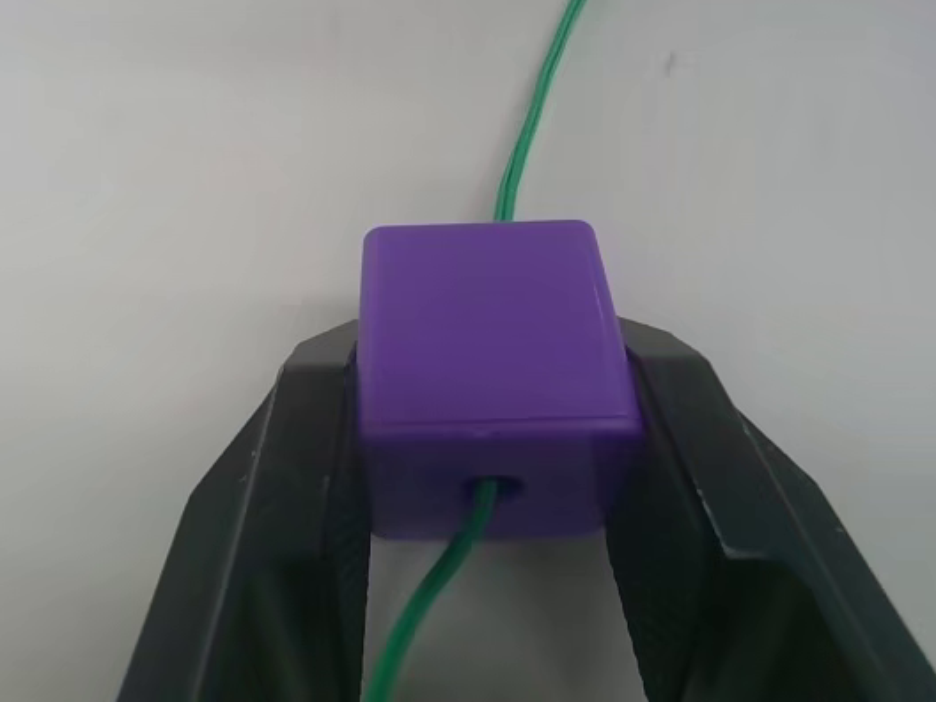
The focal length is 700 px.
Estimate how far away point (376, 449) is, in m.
0.07
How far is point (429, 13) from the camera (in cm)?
13.4
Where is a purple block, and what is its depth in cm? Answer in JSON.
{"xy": [495, 373], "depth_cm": 7.2}
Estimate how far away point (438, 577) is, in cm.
8.4
